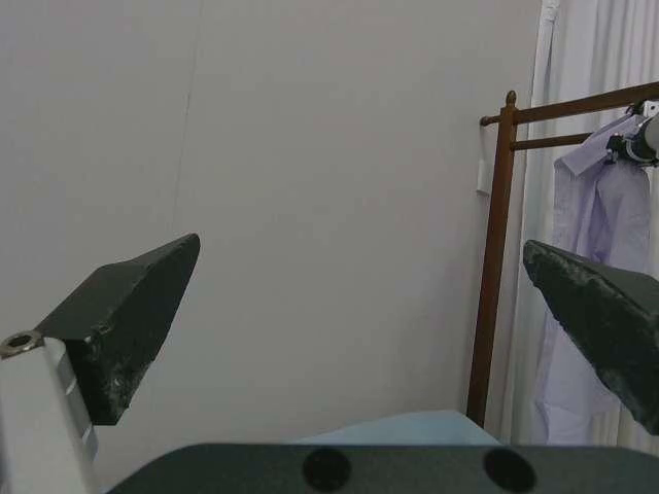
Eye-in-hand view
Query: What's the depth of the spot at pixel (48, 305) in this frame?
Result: It's 0.459 m away.
